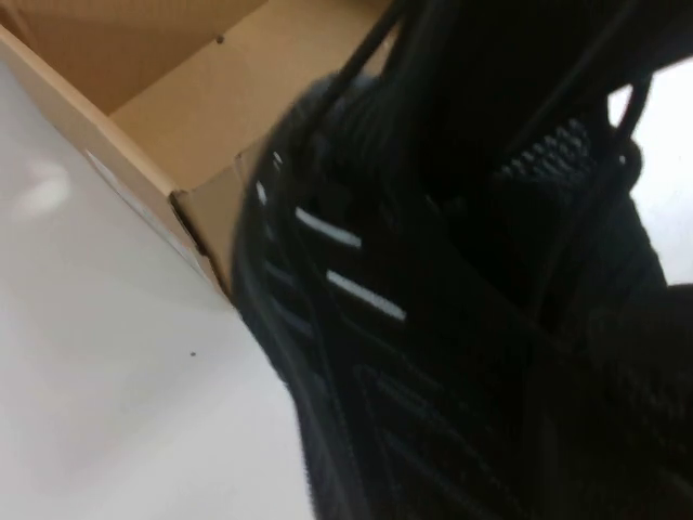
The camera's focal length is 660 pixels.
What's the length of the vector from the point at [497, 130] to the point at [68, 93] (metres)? The straight-line distance between the point at [497, 130] and the point at [68, 93] is 0.270 m.
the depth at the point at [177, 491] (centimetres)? From the lens, the point at [177, 491] is about 36.4 cm away.
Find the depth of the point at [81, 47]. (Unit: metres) The point at [81, 47] has a depth from the camera of 0.446 m.
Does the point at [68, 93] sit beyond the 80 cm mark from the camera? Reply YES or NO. NO.
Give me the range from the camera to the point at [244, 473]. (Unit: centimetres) The range from the camera to the point at [244, 473] is 36.5 cm.
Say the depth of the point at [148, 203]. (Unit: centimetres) The distance between the lens and the point at [148, 203] is 35.4 cm.
